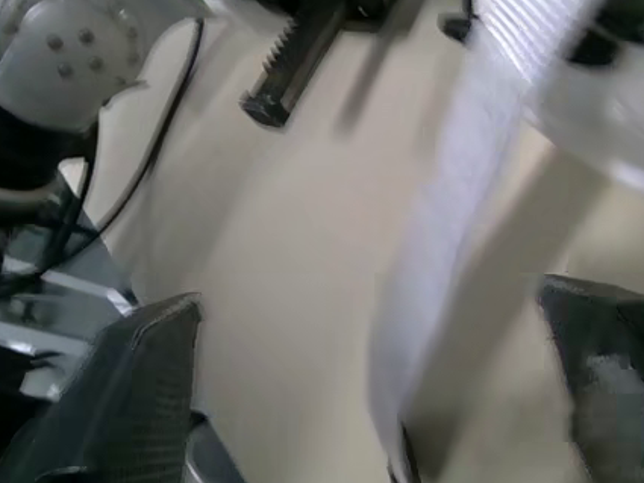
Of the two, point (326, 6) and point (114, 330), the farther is point (326, 6).
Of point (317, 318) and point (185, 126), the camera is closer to point (317, 318).
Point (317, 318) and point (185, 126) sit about seventeen centimetres from each other.
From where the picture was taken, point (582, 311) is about nine centimetres away.
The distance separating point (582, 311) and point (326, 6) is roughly twelve centimetres.
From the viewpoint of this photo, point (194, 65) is thirty-three centimetres away.
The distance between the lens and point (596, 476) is eight centimetres.
